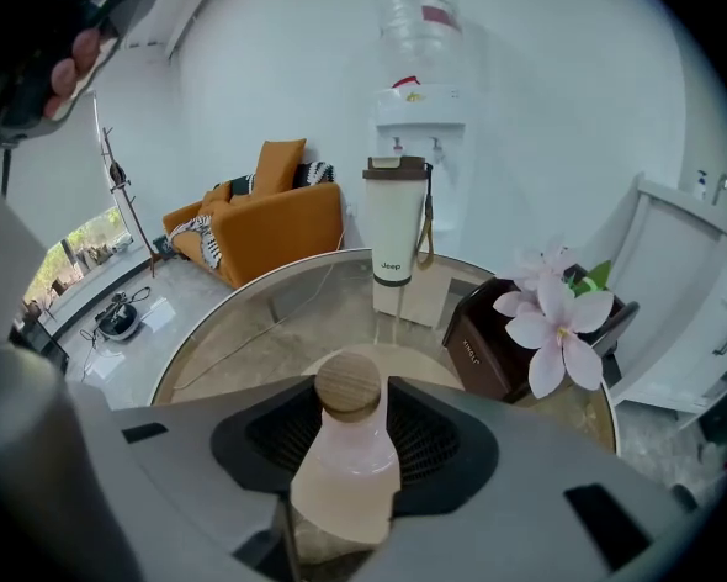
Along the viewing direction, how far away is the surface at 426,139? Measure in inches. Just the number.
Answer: 15.8
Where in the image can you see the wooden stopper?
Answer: 350,385
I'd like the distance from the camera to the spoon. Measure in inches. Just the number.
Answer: No spoon in view.
